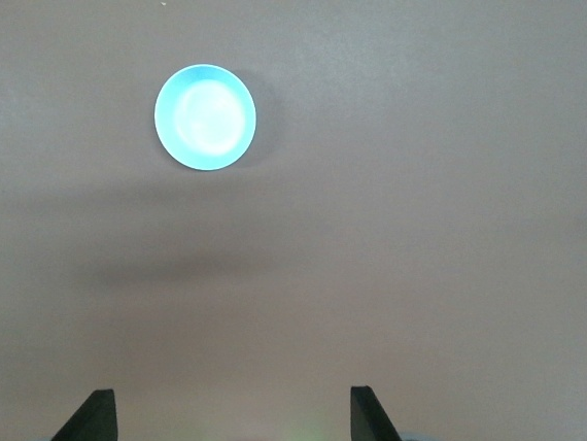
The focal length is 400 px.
(1) What distance separates the light blue bowl from the camera?
Solution: Around 495 millimeters.
(2) Give me the width of the light blue bowl, please.
Solution: Around 121 millimeters.
